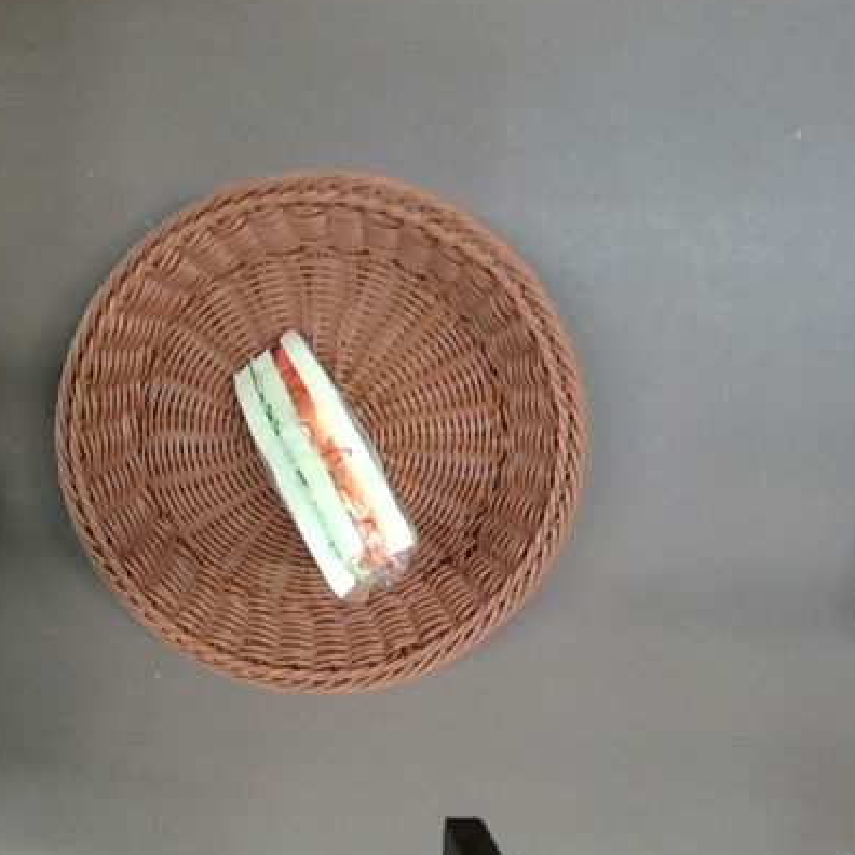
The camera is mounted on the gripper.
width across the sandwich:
5.4 cm
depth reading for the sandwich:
42.6 cm
